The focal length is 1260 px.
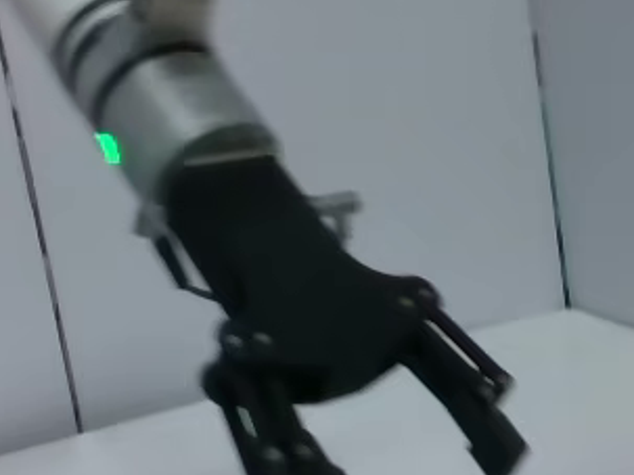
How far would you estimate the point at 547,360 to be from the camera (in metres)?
0.924

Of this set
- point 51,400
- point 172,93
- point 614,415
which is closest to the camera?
point 172,93

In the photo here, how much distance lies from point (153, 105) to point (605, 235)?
559 millimetres

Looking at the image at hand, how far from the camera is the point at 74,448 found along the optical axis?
0.908 m

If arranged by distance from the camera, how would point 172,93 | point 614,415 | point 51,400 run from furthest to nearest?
point 51,400 → point 614,415 → point 172,93

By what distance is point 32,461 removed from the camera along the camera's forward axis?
897 millimetres

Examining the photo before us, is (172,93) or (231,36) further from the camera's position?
(231,36)

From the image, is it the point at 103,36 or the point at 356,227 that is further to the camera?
the point at 356,227

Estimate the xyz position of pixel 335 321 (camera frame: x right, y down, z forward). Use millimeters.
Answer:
(7, 30, 459)

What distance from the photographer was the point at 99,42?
0.518 metres

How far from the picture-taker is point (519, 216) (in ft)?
3.387

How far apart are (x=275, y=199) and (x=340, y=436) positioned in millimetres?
389

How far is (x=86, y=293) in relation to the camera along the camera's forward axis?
943 mm

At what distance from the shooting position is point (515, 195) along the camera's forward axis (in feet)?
3.374

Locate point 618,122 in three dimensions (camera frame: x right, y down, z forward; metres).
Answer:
(0.224, -0.086, 0.928)

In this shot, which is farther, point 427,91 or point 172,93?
point 427,91

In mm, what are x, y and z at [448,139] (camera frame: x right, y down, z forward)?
(105, -79, 1005)

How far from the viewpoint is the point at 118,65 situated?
20.16 inches

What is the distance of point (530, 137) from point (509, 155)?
0.078ft

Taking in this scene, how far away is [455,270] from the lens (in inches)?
40.33

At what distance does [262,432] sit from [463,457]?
33.4 centimetres

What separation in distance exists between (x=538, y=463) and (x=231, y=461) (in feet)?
0.679

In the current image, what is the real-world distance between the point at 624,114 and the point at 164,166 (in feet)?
1.692
